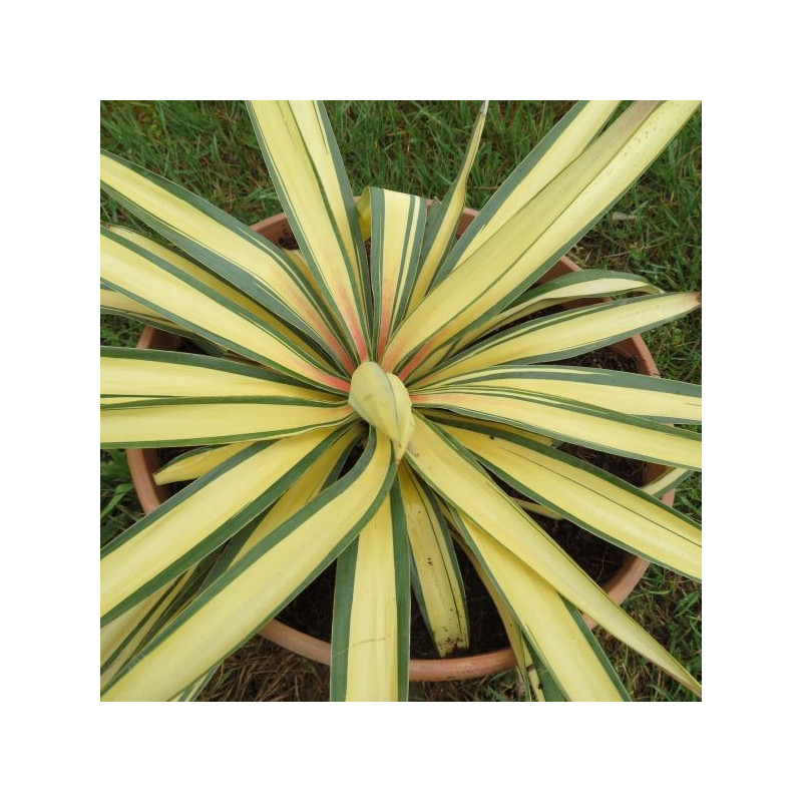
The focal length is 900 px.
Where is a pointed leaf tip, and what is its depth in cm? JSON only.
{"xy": [383, 404], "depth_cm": 52.8}
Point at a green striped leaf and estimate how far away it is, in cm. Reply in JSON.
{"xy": [533, 234], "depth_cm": 57.1}
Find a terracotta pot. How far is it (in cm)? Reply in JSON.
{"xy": [323, 647], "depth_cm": 61.3}
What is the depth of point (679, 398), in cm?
63.5
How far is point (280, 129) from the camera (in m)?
0.641
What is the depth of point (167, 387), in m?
0.588
